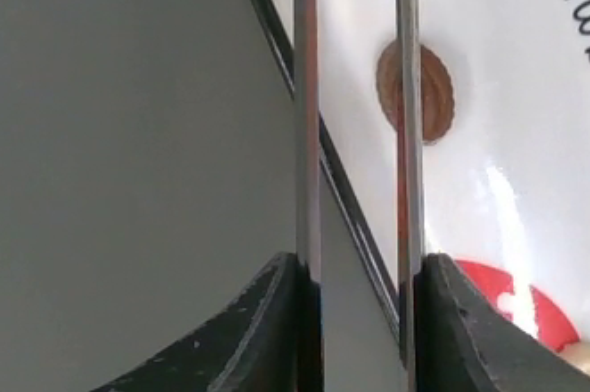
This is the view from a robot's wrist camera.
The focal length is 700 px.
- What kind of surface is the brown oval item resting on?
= A shiny white surface with printed markings
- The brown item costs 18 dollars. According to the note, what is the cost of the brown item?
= 18 dollars
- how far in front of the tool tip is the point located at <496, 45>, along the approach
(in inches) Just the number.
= 4.2
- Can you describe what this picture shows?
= A two-fingered gripper reaches over a brown oval item on a glossy white surface with a red printed patch and a dark edge, next to a plain grey area.
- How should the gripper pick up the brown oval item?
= Gently, by its opposite edges
